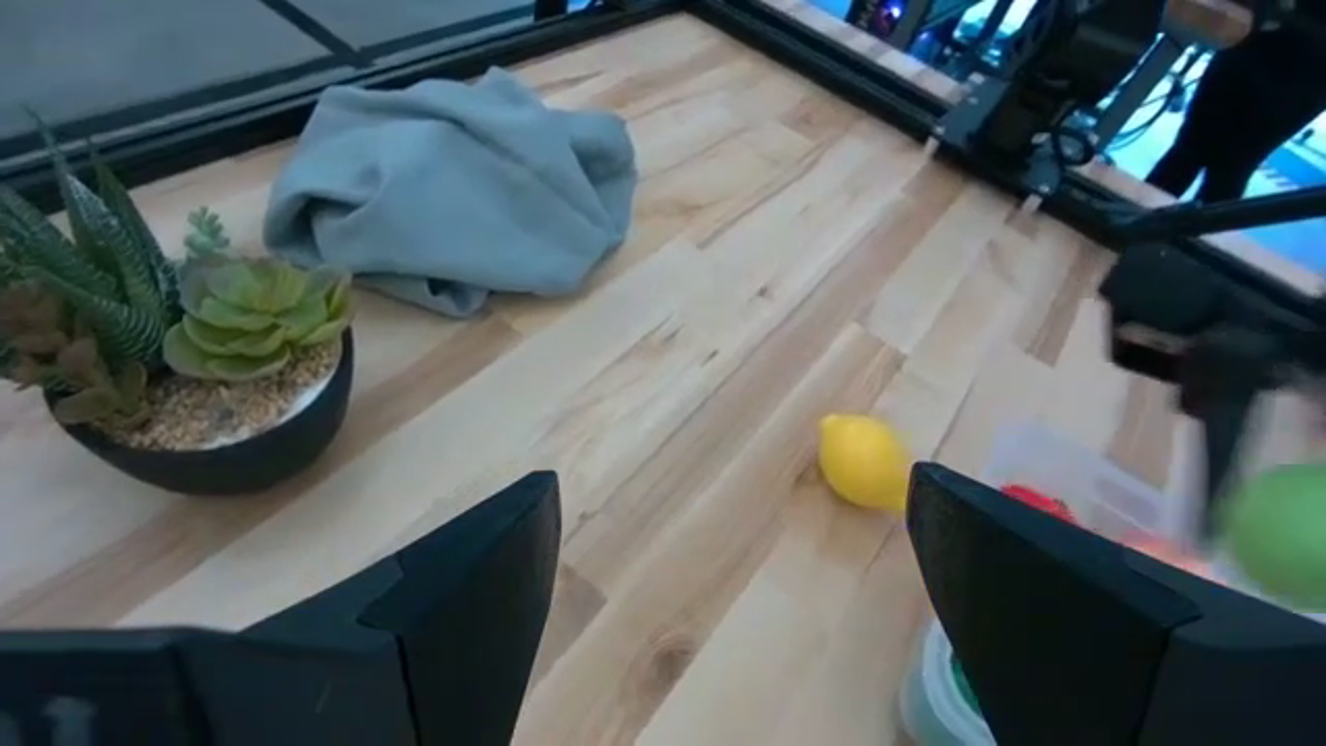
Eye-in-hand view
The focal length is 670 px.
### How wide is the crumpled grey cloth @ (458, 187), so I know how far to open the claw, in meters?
0.204 m.

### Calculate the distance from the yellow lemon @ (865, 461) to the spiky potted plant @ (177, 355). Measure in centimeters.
29.8 cm.

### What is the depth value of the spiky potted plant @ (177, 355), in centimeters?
24.0 cm.

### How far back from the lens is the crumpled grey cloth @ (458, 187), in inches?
14.4 in.

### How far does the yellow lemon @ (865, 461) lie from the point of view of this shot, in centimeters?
34.0 cm.

